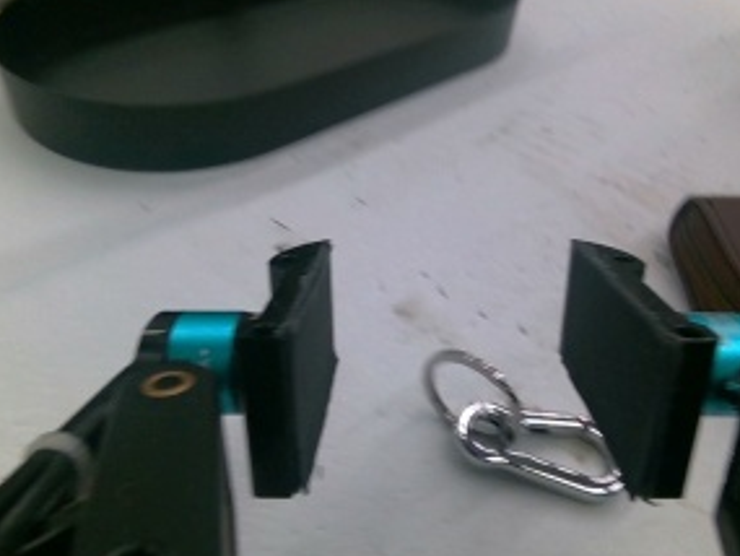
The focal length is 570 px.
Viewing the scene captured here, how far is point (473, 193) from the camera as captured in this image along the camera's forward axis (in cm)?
23.8

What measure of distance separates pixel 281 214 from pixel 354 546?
127 mm

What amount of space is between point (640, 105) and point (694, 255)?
14.6 centimetres

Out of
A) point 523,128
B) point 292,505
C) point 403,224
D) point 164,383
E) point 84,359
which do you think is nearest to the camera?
point 164,383

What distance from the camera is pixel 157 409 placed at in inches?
2.61

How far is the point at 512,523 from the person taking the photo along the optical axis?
0.14 metres

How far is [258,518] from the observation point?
0.14 m

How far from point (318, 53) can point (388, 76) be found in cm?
7.1

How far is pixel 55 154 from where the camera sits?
23.9 centimetres

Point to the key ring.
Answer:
(518, 429)

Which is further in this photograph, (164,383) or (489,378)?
(489,378)

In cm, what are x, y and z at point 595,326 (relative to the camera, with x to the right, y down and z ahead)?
(3.9, 0.8, 9.4)

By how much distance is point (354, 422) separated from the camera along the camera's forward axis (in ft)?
0.52

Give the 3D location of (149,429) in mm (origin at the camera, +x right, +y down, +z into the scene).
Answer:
(-24, 17, 63)

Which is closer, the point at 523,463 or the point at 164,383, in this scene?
the point at 164,383

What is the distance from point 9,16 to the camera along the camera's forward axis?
264mm

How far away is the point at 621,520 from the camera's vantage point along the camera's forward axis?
14.3 cm

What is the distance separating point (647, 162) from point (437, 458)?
193 mm
